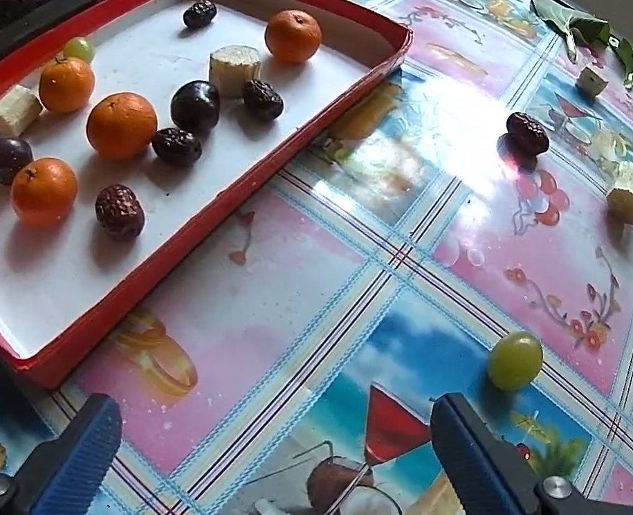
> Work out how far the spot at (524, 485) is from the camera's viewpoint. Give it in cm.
6.9 cm
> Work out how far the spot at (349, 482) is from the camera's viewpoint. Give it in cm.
14.1 cm
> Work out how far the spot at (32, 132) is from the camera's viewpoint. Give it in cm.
20.7 cm
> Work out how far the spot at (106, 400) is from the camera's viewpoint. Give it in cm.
9.5 cm
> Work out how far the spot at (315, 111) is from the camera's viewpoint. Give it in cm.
23.6 cm
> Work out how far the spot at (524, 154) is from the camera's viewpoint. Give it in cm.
24.6 cm
